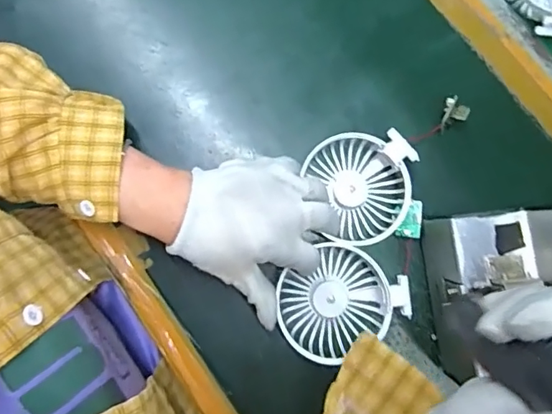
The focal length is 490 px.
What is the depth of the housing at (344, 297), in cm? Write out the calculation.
Opposite edges: (276, 304), (411, 304)
Physical span: about 10.8 cm
Span in the image = 411 - 276 = 135 px
Depth = focal length * physical span / span in the image = 490 * 10.8 / 135 = 39.2 cm
